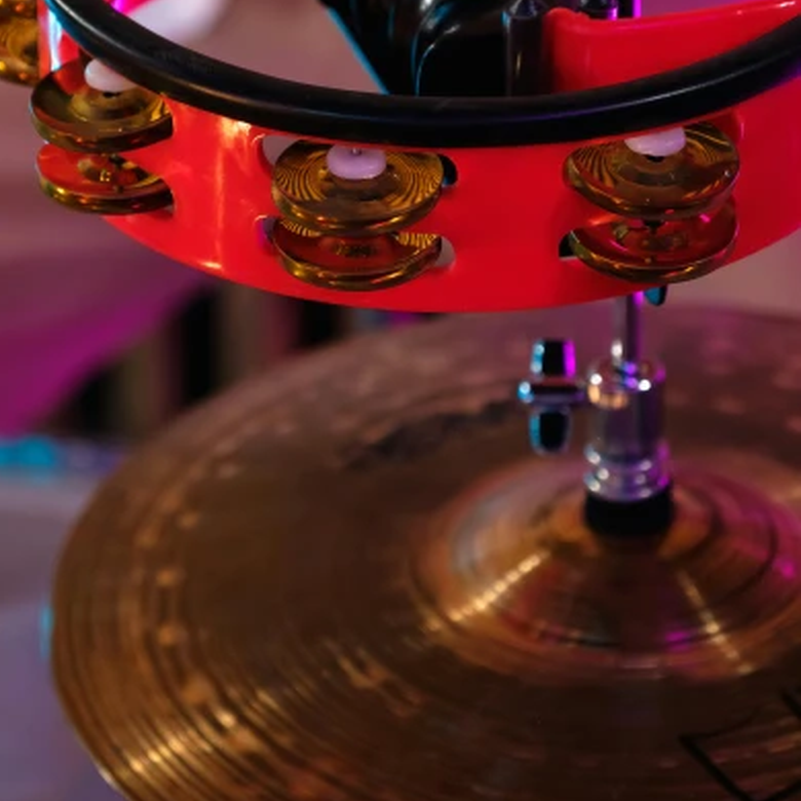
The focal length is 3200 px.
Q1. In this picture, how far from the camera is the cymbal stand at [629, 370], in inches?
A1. Its depth is about 42.3 inches.

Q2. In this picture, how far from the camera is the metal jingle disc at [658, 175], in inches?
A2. Its depth is about 36.1 inches.

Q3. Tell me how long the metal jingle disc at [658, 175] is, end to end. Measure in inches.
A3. around 1.9 inches

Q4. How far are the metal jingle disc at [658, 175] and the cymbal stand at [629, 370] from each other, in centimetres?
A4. That's roughly 17.1 centimetres.

